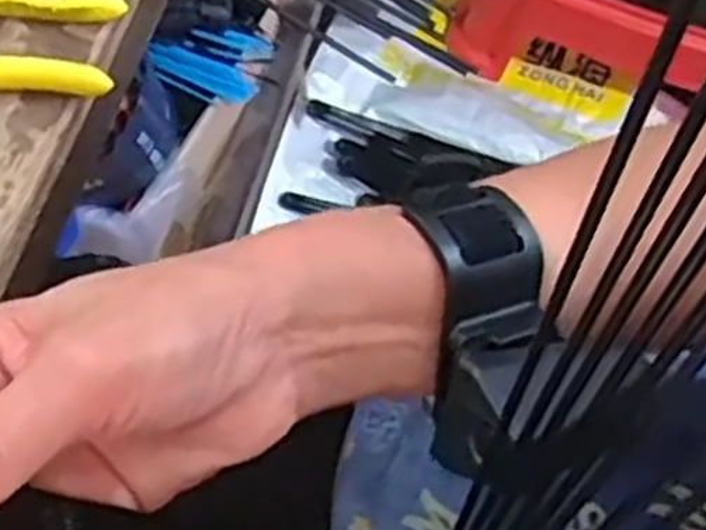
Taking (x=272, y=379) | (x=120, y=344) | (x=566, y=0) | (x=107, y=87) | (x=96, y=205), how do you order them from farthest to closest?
1. (x=566, y=0)
2. (x=96, y=205)
3. (x=107, y=87)
4. (x=272, y=379)
5. (x=120, y=344)

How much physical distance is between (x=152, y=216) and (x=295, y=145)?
342 mm

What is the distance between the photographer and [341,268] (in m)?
0.300

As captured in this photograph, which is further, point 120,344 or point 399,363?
point 399,363

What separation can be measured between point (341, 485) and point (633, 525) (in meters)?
0.118

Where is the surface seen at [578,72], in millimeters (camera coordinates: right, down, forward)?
(285, -245, 1333)

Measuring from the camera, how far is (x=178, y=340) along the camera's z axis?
26.2 centimetres

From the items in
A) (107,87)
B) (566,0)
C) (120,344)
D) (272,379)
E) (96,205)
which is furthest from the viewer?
(566,0)

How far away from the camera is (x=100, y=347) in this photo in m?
0.248

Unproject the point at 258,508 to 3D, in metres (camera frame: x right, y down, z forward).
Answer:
(-0.045, 0.115, 0.507)

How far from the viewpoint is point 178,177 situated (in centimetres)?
96.8

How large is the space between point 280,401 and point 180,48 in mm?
772

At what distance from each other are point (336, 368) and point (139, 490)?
0.065 metres

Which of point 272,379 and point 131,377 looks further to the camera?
point 272,379

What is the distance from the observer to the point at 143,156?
2.953 feet

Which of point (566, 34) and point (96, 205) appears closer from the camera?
point (96, 205)

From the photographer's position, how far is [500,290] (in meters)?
0.317

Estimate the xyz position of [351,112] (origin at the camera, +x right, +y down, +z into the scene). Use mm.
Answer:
(-2, -190, 1289)

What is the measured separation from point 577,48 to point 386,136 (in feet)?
0.821

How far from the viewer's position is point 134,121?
865 millimetres

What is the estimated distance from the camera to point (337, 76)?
1298mm

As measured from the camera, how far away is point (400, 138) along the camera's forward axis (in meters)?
1.273

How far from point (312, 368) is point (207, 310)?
0.042 metres
